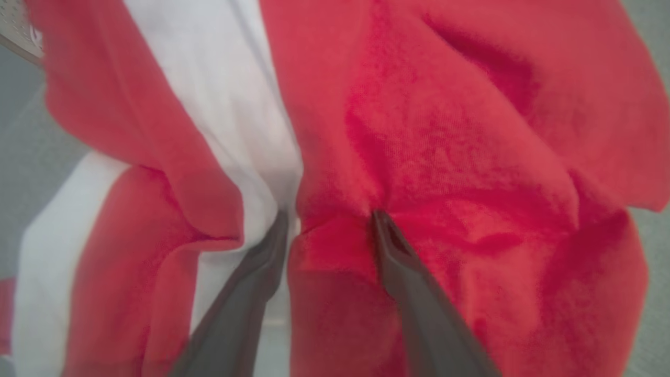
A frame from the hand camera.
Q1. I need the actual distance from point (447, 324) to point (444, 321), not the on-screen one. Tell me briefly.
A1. roughly 0.001m

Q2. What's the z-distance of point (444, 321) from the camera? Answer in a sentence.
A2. I'd estimate 0.062m.

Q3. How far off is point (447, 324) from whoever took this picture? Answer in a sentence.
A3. It's roughly 0.062m from the lens.

